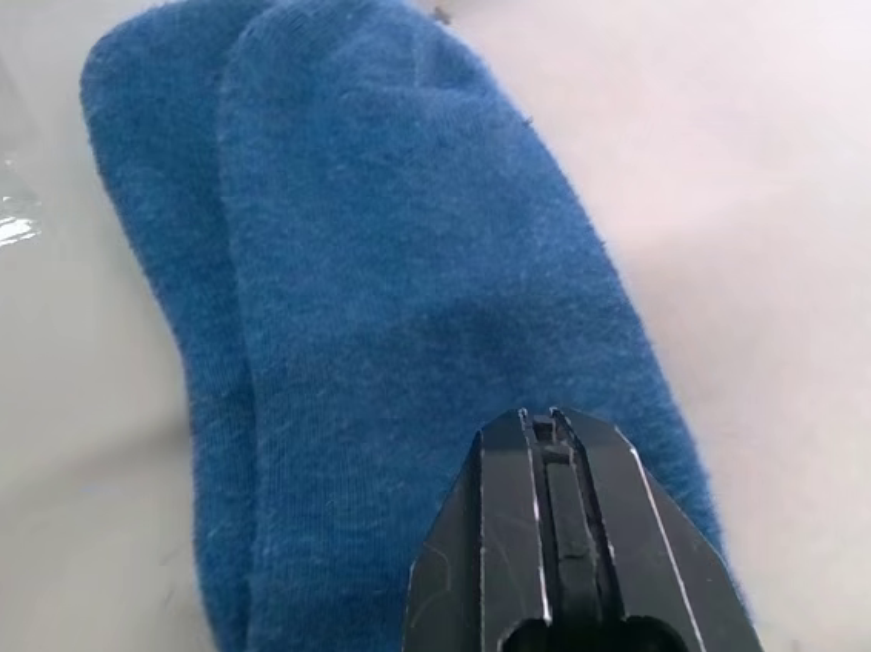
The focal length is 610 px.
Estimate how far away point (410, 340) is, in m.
0.106
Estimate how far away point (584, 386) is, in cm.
10.8
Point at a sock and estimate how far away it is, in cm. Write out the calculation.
Location: (428, 280)
Opposite edges: (251, 372), (651, 353)
Size in pixels = √((651 - 251)² + (372 - 353)²) = 400 px
True size ≈ 7.0 cm
Depth = focal length × true size / size in pixels = 610 × 7.0 / 400 = 10.7 cm
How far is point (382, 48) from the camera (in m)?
0.130
